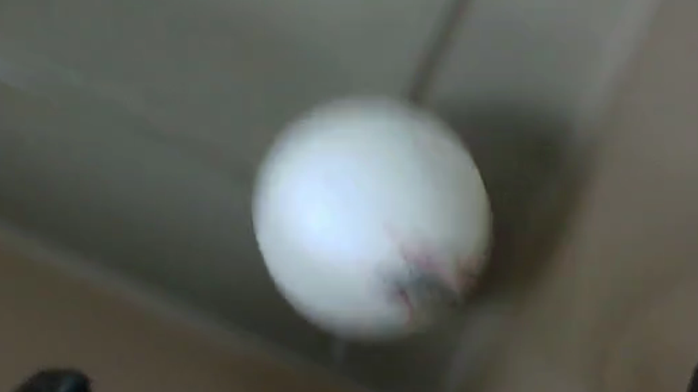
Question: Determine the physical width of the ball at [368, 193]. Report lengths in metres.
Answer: Approximately 0.040 metres

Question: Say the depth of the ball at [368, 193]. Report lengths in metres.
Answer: Approximately 0.201 metres

